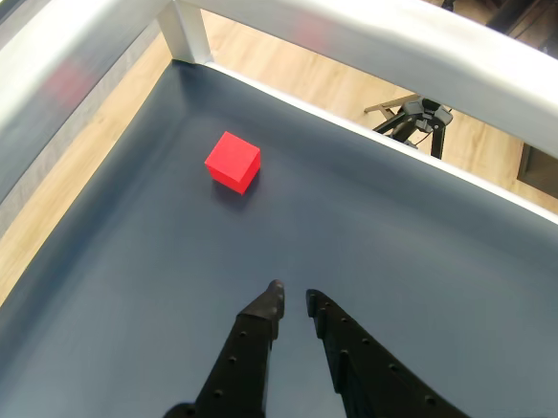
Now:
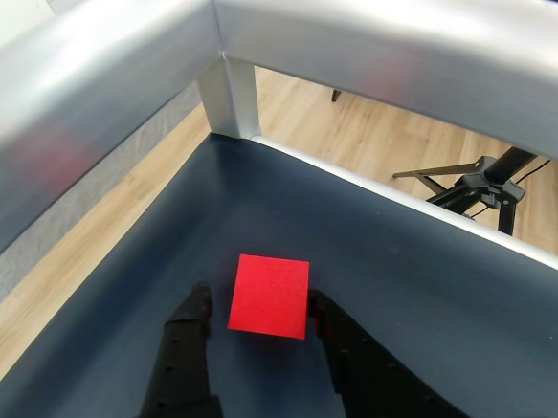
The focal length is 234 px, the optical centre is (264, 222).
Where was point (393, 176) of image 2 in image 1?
[365, 111]
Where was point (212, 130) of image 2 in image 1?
[173, 57]
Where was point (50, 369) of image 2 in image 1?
[87, 218]
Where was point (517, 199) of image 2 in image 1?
[444, 123]
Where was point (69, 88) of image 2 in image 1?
[84, 29]
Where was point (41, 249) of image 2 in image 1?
[23, 193]
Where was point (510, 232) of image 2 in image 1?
[440, 156]
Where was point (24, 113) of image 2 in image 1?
[65, 45]
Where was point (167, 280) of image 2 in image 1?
[153, 166]
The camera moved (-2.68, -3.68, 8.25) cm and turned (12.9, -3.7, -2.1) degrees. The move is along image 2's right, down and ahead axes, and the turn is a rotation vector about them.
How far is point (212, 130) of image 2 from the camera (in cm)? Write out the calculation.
In image 1: (173, 57)
Lens distortion: small
With the camera's turn undone = (173, 57) rotated by (-12.9, 3.7, 2.1) degrees = (204, 126)
Shift in x = 204 - 212 = -8 px, too small to triangulate
Estimated depth ≈ 17.1 cm
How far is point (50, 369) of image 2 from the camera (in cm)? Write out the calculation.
In image 1: (87, 218)
Lens distortion: small
With the camera's turn undone = (87, 218) rotated by (-12.9, 3.7, 2.1) degrees = (106, 264)
Shift in y = 264 - 369 = -105 px
Pixels from centre = 264 - 222 = 42 px
Depth = (focal length × move down - pixels from centre × move ahead) / shift = (234 × (-3.68) - 42 × 8.25) / (-105) = (-861.12 - 346.5) / (-105) = -1207.62 / (-105) = 11.5 cm
